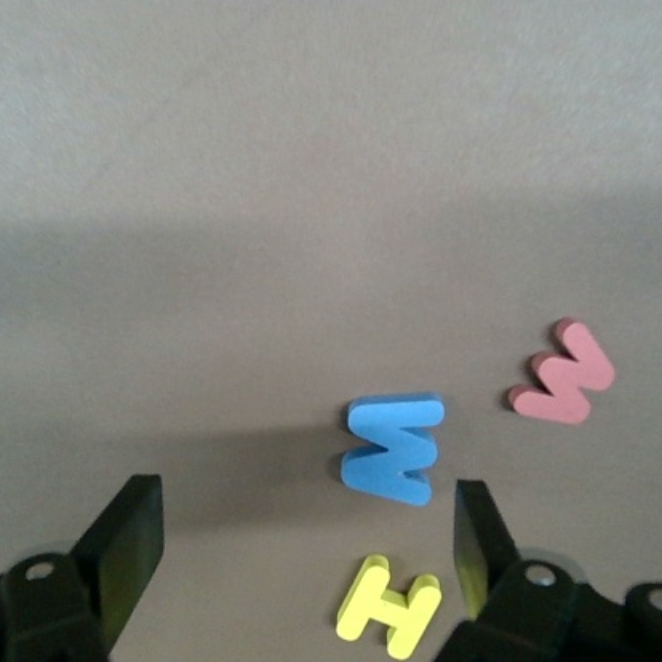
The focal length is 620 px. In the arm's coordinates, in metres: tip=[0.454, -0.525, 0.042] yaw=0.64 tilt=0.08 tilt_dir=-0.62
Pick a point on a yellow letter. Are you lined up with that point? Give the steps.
Yellow letter: pixel (390, 606)
Spot straight below the gripper: (313, 440)
Offset right in the image ~ 0.025 m
Offset up in the image ~ -0.060 m
Image right, in the arm's axes = (cos(yaw), sin(yaw)) = (cos(0.64), sin(0.64)) = (0.802, 0.597)
Image up, in the arm's axes = (-sin(yaw), cos(yaw)) = (-0.597, 0.802)
Move = offset right * image right + offset up * image up = 0.025 * (0.802, 0.597) + (-0.060) * (-0.597, 0.802) = (0.056, -0.033) m
Goal = tip + move = (0.454, -0.525) + (0.056, -0.033) = (0.510, -0.558) m
Distance to move = sqrt(0.056**2 + (-0.033)**2) = 0.065 m
Lined up (within 0.02 m)? 0.065 >= 0.02, so no
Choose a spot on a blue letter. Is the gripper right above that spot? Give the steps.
Blue letter: pixel (394, 448)
Spot straight below the gripper: (313, 440)
Offset right in the image ~ 0.027 m
Offset up in the image ~ 0.000 m
Image right, in the arm's axes = (cos(yaw), sin(yaw)) = (cos(0.64), sin(0.64)) = (0.802, 0.597)
Image up, in the arm's axes = (-sin(yaw), cos(yaw)) = (-0.597, 0.802)
Move = offset right * image right + offset up * image up = 0.027 * (0.802, 0.597) + 0.000 * (-0.597, 0.802) = (0.022, 0.016) m
Goal = tip + move = (0.454, -0.525) + (0.022, 0.016) = (0.476, -0.509) m
Distance to move = sqrt(0.022**2 + 0.016**2) = 0.027 m
Lined up (within 0.02 m)? 0.027 >= 0.02, so no
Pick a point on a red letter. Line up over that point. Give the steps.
Red letter: pixel (563, 371)
Spot straight below the gripper: (313, 440)
Offset right in the image ~ 0.083 m
Offset up in the image ~ 0.026 m
Image right, in the arm's axes = (cos(yaw), sin(yaw)) = (cos(0.64), sin(0.64)) = (0.802, 0.597)
Image up, in the arm's axes = (-sin(yaw), cos(yaw)) = (-0.597, 0.802)
Move = offset right * image right + offset up * image up = 0.083 * (0.802, 0.597) + 0.026 * (-0.597, 0.802) = (0.051, 0.070) m
Goal = tip + move = (0.454, -0.525) + (0.051, 0.070) = (0.505, -0.455) m
Distance to move = sqrt(0.051**2 + 0.070**2) = 0.087 m
Lined up to begin with (within 0.02 m)? 0.087 >= 0.02, so no
